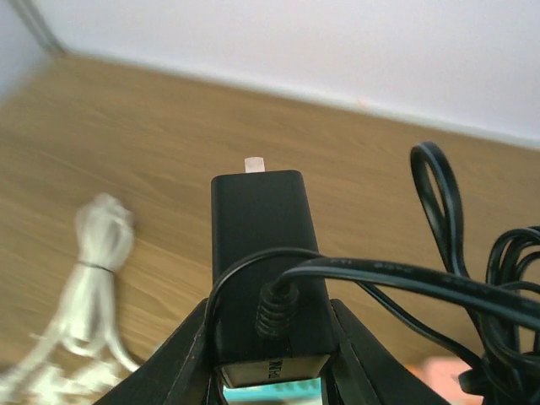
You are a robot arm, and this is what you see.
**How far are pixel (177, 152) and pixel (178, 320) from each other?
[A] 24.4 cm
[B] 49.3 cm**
[A] 24.4 cm

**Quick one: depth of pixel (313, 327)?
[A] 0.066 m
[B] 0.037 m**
[A] 0.066 m

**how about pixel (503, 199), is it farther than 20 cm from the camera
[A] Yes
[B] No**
[A] Yes

